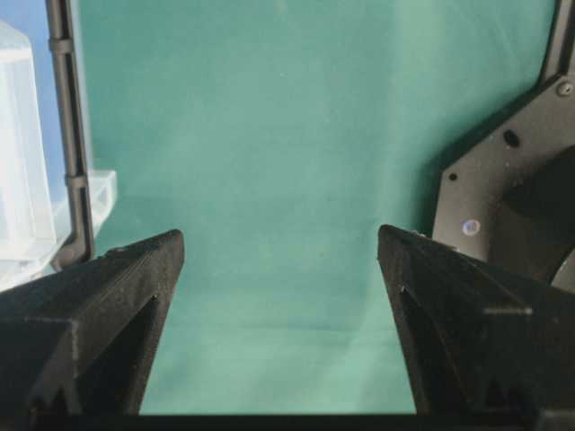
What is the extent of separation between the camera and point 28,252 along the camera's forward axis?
0.211 meters

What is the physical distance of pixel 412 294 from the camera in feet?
0.417

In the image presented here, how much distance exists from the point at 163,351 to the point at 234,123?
17.9cm

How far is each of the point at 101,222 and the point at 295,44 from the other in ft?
0.509

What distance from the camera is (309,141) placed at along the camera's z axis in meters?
0.365

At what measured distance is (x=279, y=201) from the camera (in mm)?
381

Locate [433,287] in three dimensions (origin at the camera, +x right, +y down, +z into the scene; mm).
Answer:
(29, 13, 113)

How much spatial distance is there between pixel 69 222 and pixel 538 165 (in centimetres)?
26.1

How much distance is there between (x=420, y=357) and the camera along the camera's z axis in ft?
0.409

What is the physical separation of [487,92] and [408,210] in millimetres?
88

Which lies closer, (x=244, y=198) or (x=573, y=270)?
(x=573, y=270)

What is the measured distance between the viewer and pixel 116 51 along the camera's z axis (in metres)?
0.339

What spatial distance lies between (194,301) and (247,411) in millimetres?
107

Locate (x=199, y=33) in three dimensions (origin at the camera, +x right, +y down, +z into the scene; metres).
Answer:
(-0.048, -0.109, 0.337)

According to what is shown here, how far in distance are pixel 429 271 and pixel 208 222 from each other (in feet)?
0.924

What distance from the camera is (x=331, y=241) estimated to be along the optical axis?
0.394m

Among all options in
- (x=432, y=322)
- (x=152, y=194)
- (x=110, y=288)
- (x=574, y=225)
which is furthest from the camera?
(x=152, y=194)

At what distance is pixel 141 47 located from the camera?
339mm

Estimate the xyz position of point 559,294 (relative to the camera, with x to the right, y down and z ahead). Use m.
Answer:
(0.047, 0.012, 0.100)

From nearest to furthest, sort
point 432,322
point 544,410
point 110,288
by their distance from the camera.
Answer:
1. point 544,410
2. point 110,288
3. point 432,322

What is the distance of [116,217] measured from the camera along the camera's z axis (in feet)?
1.254

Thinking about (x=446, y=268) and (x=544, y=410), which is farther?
(x=446, y=268)

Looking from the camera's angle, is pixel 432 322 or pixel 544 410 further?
pixel 432 322
